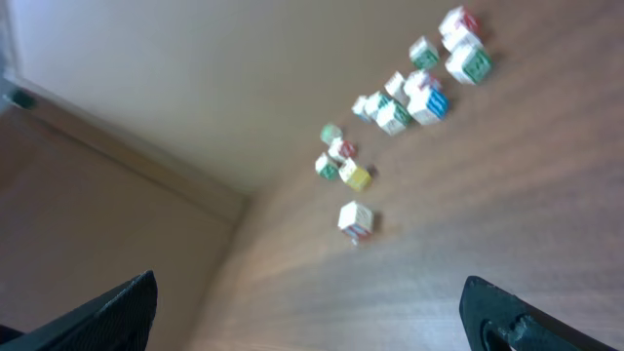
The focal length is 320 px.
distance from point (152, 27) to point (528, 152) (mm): 739
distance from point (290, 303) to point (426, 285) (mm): 256
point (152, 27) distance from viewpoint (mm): 684
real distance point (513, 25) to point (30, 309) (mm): 1106
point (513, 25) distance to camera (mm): 359
